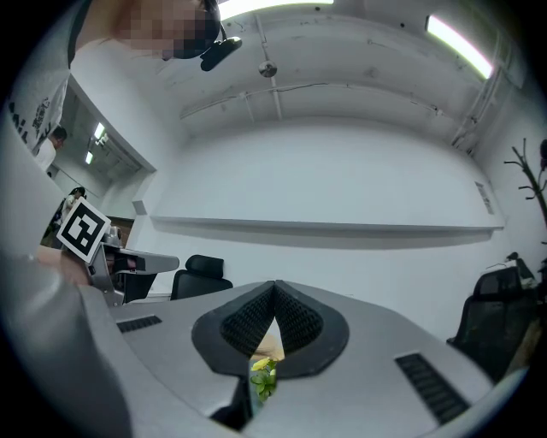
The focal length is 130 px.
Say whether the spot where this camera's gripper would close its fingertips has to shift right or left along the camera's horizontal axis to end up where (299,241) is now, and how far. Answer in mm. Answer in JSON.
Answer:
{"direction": "right", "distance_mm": 203}

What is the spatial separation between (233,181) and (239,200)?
25.7 cm

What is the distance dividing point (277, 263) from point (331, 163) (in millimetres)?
1018

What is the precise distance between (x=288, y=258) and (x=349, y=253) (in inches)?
18.85

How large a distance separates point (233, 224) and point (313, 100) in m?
1.88

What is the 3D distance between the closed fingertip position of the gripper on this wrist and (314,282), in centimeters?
92.4

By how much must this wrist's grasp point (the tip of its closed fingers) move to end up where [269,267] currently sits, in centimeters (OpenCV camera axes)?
(-3.7, 33.6, 86.8)

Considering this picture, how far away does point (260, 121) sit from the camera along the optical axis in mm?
1702

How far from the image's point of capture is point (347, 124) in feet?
4.47

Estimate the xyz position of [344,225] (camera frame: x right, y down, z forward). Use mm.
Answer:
(516, 56, 887)

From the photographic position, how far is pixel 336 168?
1.08m

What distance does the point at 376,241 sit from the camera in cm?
89.3

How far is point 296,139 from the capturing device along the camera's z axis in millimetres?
1356

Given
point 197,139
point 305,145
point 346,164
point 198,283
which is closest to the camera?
point 198,283

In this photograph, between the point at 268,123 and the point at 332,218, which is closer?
the point at 332,218

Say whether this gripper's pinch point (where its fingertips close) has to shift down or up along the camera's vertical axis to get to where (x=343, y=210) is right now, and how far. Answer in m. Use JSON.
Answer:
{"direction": "up", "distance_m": 0.112}

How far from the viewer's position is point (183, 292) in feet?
2.75

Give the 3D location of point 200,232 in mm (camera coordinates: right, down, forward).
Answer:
(-776, 150, 1226)

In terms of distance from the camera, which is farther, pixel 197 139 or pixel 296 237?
pixel 197 139

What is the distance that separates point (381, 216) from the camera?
0.82 m

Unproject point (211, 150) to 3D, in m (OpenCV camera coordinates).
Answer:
(-0.906, -0.964, 1.605)

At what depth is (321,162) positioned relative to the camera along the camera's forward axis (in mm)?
1138

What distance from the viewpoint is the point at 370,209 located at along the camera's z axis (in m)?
0.86

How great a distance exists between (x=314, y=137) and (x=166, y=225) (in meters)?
2.12

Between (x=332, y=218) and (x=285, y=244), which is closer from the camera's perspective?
(x=332, y=218)

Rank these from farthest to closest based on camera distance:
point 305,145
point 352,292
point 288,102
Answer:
point 288,102 → point 305,145 → point 352,292

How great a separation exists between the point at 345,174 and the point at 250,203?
870 millimetres
